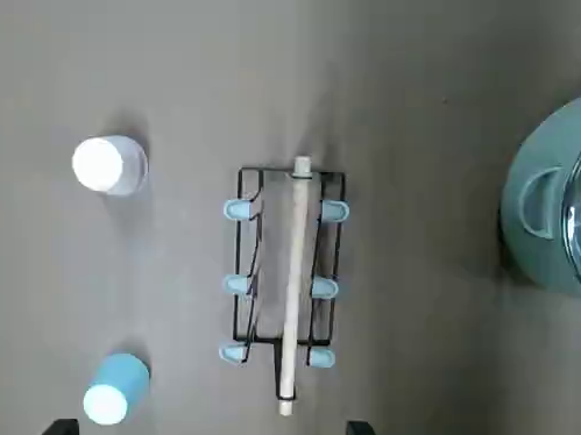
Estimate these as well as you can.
The depth of the light blue cup is 56.4 cm.
For the light blue cup, the width is 6.4 cm.
In the real world, the longest dimension of the light blue cup is about 9.6 cm.
